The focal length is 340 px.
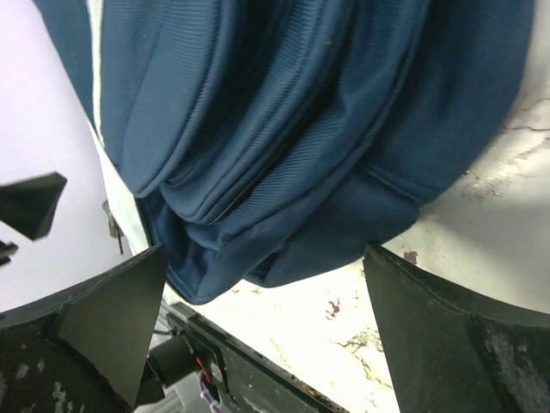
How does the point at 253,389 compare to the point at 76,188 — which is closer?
the point at 253,389

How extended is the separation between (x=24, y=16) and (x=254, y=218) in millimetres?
759

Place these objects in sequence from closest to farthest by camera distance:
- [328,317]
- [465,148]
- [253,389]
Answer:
[465,148]
[328,317]
[253,389]

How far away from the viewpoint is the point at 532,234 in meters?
0.126

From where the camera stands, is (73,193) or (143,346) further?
(73,193)

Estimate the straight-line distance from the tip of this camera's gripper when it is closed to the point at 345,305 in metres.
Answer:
0.100

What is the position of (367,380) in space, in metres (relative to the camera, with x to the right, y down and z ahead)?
(0.061, 0.117, 0.228)

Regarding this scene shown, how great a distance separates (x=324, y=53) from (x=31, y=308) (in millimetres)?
101

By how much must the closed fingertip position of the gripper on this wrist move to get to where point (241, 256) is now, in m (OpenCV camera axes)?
(-0.010, 0.002, 0.000)

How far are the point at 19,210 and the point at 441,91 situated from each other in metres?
0.376

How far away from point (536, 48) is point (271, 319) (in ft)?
0.878

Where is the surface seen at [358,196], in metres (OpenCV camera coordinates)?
(0.031, -0.005, 0.130)

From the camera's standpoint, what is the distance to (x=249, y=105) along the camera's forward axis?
114 mm

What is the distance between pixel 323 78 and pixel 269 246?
72 millimetres

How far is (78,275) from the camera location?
2.222 feet

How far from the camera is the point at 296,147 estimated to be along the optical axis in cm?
11.5

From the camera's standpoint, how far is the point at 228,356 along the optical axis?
428 mm

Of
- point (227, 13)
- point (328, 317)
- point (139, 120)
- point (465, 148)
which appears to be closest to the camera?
point (227, 13)

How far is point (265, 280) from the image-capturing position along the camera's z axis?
18.0cm

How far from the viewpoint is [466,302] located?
8.1 cm

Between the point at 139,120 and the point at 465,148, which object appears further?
the point at 139,120

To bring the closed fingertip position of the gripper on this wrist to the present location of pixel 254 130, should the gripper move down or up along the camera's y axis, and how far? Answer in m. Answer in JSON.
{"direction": "up", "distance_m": 0.046}

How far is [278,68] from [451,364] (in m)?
0.091

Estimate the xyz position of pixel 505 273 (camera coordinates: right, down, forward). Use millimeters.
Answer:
(94, 26, 137)

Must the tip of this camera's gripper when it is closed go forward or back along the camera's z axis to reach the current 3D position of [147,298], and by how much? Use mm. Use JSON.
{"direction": "back", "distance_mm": 23}

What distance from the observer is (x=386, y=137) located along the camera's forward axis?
0.120 metres

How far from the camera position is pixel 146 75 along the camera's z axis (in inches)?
5.28
